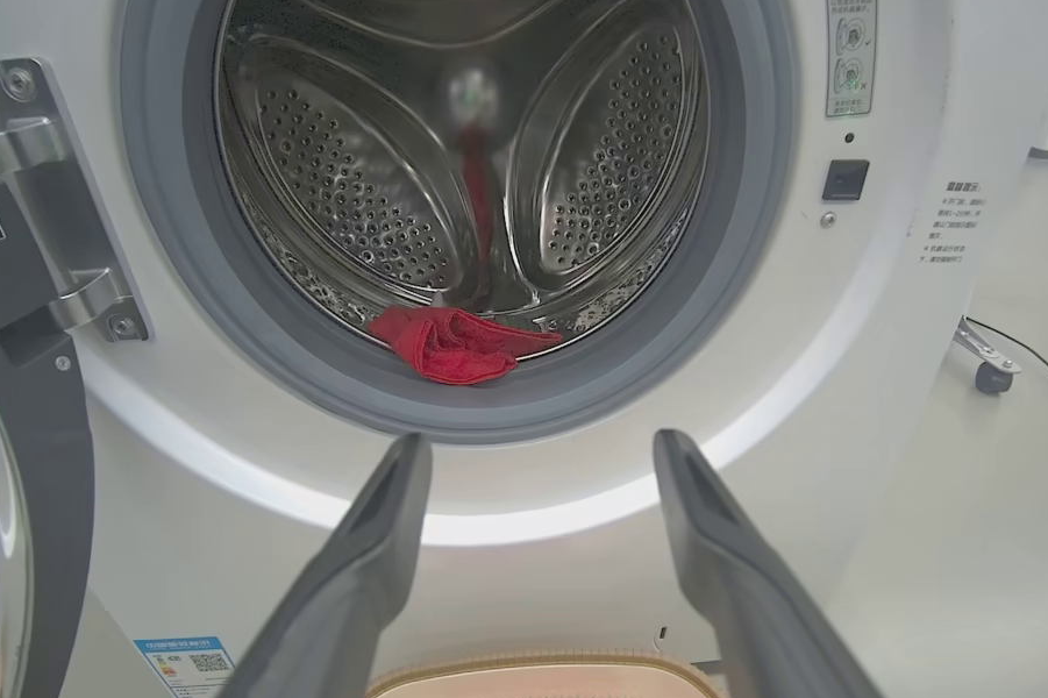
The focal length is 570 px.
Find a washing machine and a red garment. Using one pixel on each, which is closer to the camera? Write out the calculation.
Washing machine: at (168, 151), depth: about 26.3 cm
Red garment: at (463, 349), depth: about 40.8 cm
Compare the depths: 26.3 < 40.8
Closer to the camera: washing machine
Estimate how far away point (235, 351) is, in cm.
32.1
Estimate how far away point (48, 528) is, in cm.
23.8
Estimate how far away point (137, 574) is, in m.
0.387
